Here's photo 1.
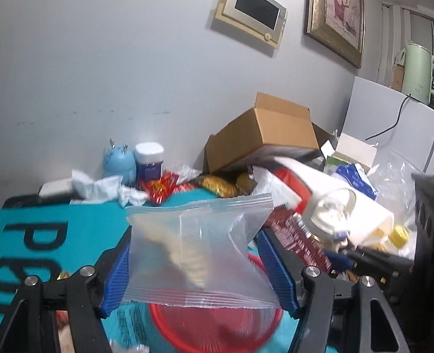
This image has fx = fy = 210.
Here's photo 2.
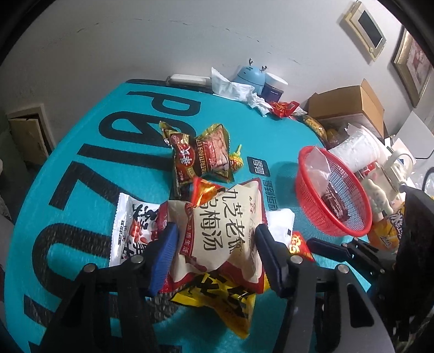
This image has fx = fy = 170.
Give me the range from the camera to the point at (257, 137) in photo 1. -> Approximately 42.9 centimetres.
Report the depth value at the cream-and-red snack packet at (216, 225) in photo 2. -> It's about 10.5 centimetres away.
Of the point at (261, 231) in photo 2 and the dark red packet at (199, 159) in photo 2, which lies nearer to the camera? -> I'd say the point at (261, 231) in photo 2.
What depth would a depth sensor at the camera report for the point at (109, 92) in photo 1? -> 40.7 centimetres.
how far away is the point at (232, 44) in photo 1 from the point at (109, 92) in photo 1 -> Straight line: 35.0 centimetres.
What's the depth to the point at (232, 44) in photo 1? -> Its depth is about 49.1 centimetres.
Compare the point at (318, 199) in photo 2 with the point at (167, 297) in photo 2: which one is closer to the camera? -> The point at (167, 297) in photo 2 is nearer the lens.
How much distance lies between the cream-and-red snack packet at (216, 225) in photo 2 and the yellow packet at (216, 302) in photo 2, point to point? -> It's about 6.7 centimetres.
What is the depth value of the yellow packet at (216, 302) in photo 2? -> 10.5 centimetres.
